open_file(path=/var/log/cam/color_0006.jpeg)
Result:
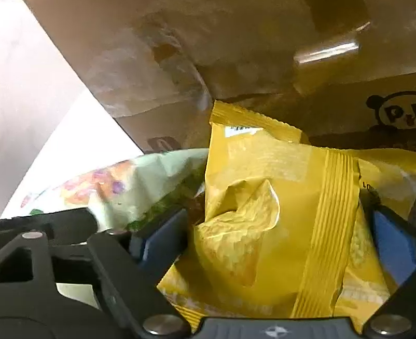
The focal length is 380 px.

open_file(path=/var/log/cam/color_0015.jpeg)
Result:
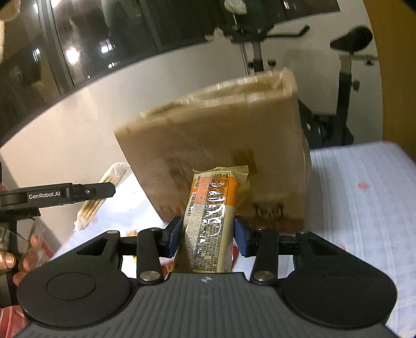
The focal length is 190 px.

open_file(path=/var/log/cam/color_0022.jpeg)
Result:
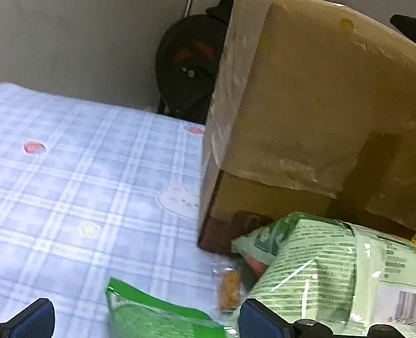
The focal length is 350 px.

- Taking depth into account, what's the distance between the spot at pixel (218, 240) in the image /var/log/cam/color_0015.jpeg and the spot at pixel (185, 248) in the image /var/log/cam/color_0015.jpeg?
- About 2.2 centimeters.
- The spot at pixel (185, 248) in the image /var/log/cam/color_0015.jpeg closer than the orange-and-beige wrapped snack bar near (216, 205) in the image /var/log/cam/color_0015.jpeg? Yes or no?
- Yes.
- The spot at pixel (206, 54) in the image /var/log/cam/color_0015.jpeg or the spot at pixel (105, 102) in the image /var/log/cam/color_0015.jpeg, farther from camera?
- The spot at pixel (206, 54) in the image /var/log/cam/color_0015.jpeg.
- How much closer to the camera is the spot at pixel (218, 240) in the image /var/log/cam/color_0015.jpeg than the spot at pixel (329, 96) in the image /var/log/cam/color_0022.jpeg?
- 10.8 centimeters.
